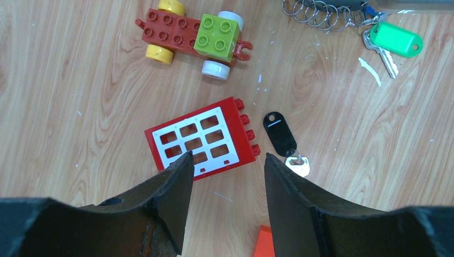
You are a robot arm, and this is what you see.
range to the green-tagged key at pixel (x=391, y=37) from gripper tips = 0.196 metres
